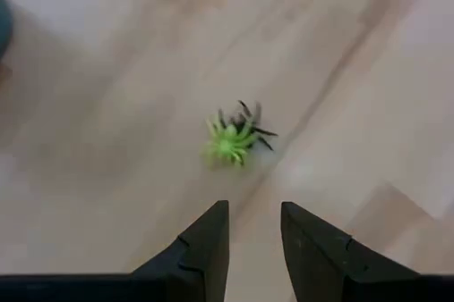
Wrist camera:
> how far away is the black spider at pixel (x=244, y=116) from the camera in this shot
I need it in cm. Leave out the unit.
16
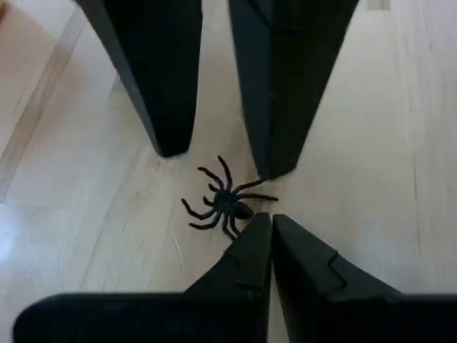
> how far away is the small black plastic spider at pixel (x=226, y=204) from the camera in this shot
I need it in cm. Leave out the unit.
11
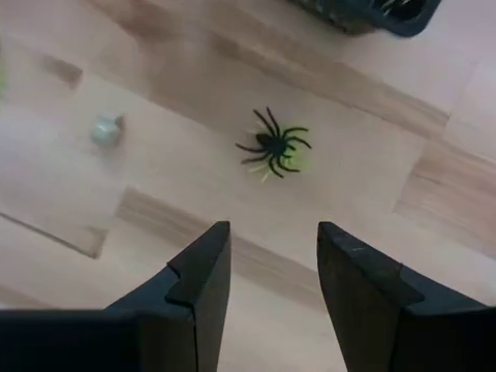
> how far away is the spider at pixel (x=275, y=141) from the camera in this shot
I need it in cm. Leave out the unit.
17
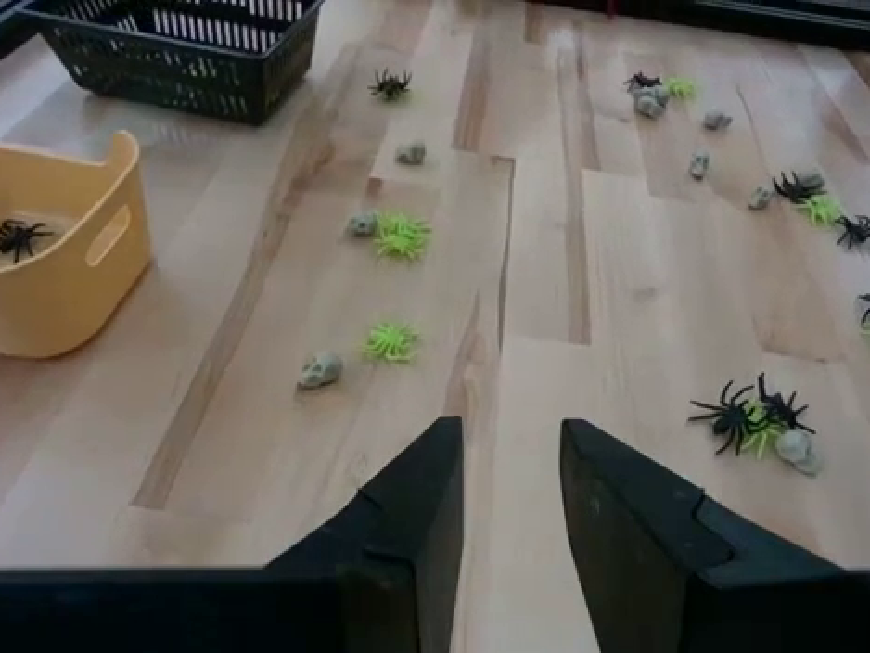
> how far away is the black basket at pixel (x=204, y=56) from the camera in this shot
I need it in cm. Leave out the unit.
35
